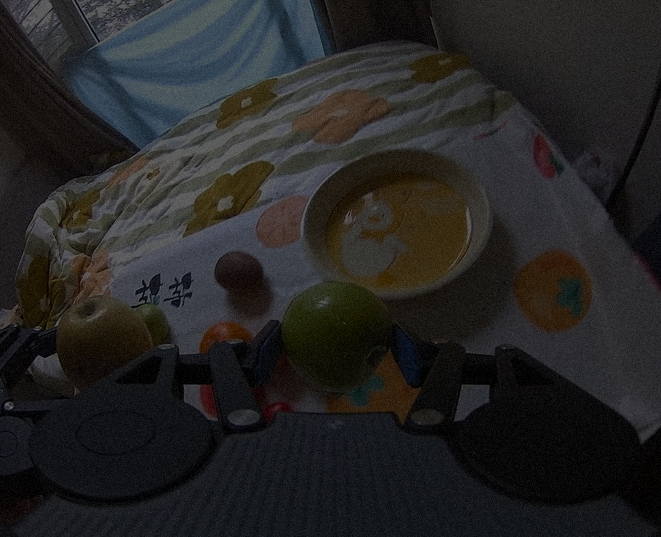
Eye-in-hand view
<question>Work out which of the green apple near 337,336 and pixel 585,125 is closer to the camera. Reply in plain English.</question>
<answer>The green apple near 337,336, by the look of it.</answer>
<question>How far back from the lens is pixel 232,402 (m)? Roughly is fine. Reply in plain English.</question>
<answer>Maybe 0.07 meters.</answer>
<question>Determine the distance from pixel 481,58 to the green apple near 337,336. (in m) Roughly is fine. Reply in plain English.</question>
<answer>Approximately 1.27 meters.</answer>
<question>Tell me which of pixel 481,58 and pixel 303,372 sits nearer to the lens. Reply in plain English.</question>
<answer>Should be pixel 303,372.</answer>
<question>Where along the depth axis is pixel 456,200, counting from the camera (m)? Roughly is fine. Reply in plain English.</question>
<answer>Approximately 0.32 meters.</answer>
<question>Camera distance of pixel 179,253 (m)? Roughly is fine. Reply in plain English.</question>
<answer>That's 0.43 meters.</answer>
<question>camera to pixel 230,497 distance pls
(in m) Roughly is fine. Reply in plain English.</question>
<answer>0.04 meters from the camera.</answer>
